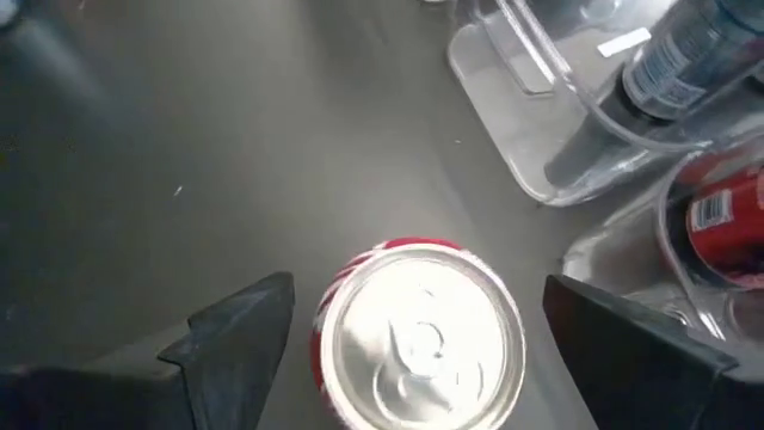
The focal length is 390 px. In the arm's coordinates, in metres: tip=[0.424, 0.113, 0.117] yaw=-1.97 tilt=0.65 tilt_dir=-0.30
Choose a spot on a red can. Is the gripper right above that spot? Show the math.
Red can: at (725, 213)
Where the gripper would land: (418, 284)
Error right in the image ~ 0.160 m
Error up in the image ~ 0.046 m
Image right, in the arm's axes = (cos(yaw), sin(yaw)) = (cos(-1.97), sin(-1.97)) = (-0.389, -0.921)
Image up, in the arm's axes = (-sin(yaw), cos(yaw)) = (0.921, -0.389)
Move = error right * image right + error up * image up = 0.160 * (-0.389, -0.921) + 0.046 * (0.921, -0.389) = (-0.020, -0.165) m
New position = tip + move = (0.424, 0.113) + (-0.020, -0.165) = (0.404, -0.052) m
Distance to move = sqrt((-0.020)**2 + (-0.165)**2) = 0.166 m
Lined up (within 0.02 m)? 0.166 >= 0.02, so no
